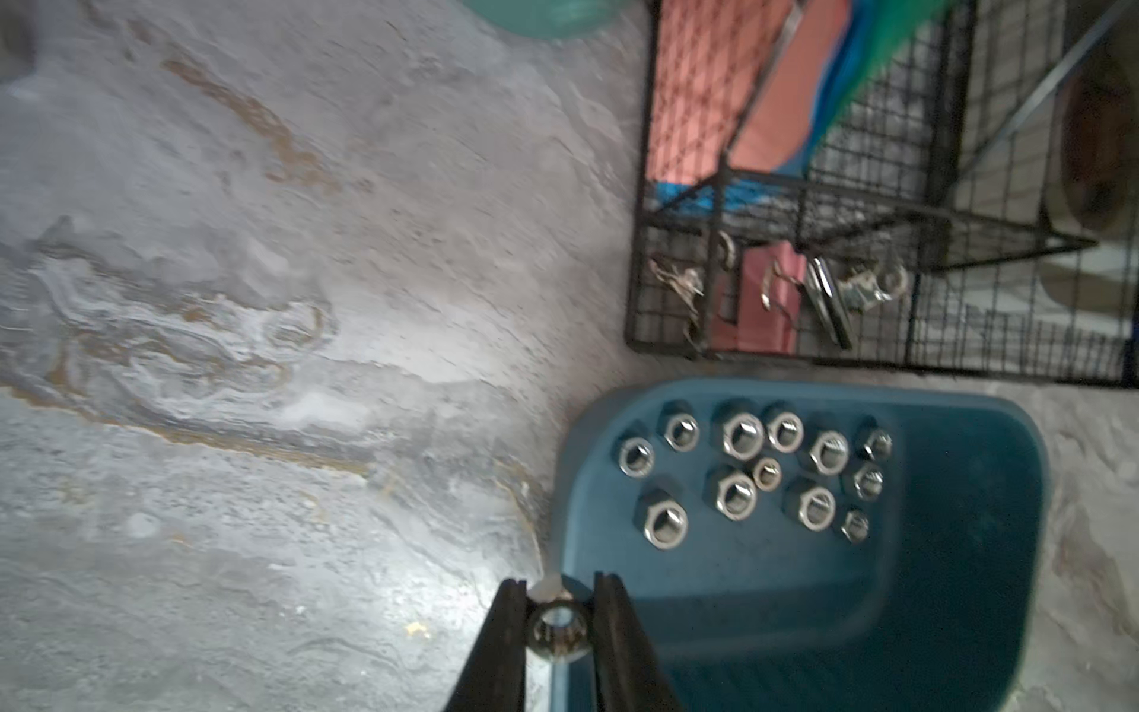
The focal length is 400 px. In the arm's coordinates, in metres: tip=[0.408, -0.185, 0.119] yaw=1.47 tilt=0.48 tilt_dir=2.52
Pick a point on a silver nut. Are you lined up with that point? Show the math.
Silver nut: at (765, 473)
Going straight down, the gripper lands at: (559, 590)
Error right in the image ~ 0.144 m
Error up in the image ~ -0.015 m, after correcting for the viewing angle (in raw pixels, the point is above the landing spot)
Image right, in the arm's axes = (cos(yaw), sin(yaw)) = (cos(1.47), sin(1.47)) = (0.101, 0.995)
Image up, in the arm's axes = (-sin(yaw), cos(yaw)) = (-0.995, 0.101)
Move = error right * image right + error up * image up = 0.144 * (0.101, 0.995) + (-0.015) * (-0.995, 0.101) = (0.029, 0.142) m
New position = tip + move = (0.408, -0.185) + (0.029, 0.142) = (0.437, -0.043) m
Distance to move = sqrt(0.029**2 + 0.142**2) = 0.145 m
Lined up (within 0.02 m)? 0.145 >= 0.02, so no
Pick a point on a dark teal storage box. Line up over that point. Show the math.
Dark teal storage box: at (785, 619)
Going straight down, the gripper lands at: (559, 590)
Error right in the image ~ 0.164 m
Error up in the image ~ -0.100 m
Image right, in the arm's axes = (cos(yaw), sin(yaw)) = (cos(1.47), sin(1.47)) = (0.101, 0.995)
Image up, in the arm's axes = (-sin(yaw), cos(yaw)) = (-0.995, 0.101)
Move = error right * image right + error up * image up = 0.164 * (0.101, 0.995) + (-0.100) * (-0.995, 0.101) = (0.116, 0.153) m
New position = tip + move = (0.408, -0.185) + (0.116, 0.153) = (0.524, -0.032) m
Distance to move = sqrt(0.116**2 + 0.153**2) = 0.192 m
Lined up before the move (within 0.02 m)? 0.192 >= 0.02, so no
